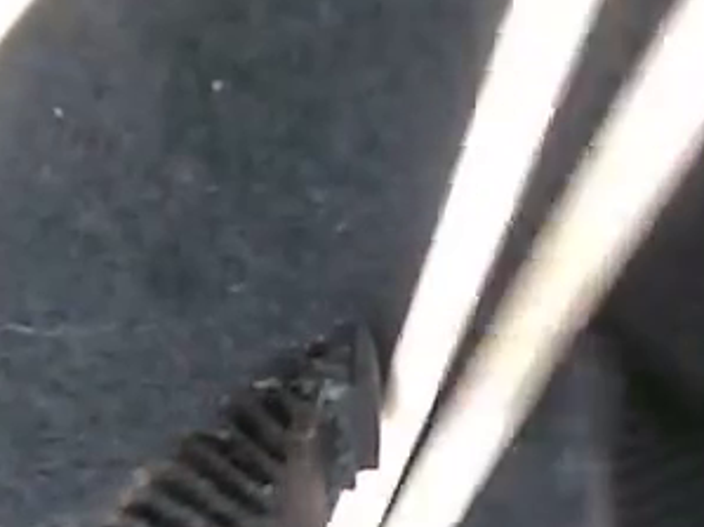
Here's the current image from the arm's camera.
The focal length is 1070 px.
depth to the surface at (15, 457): 13.4 cm
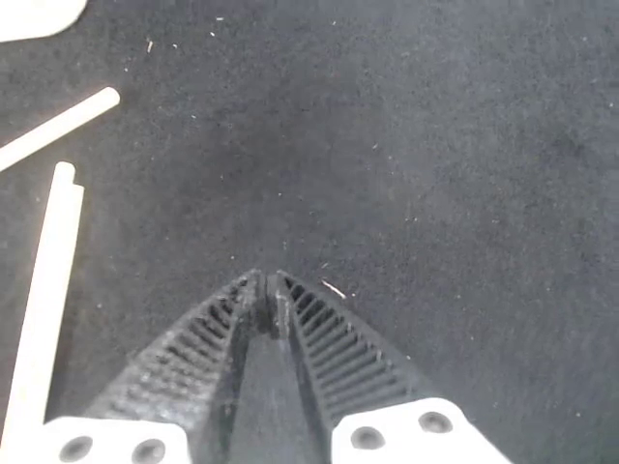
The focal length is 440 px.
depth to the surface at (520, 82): 14.9 cm
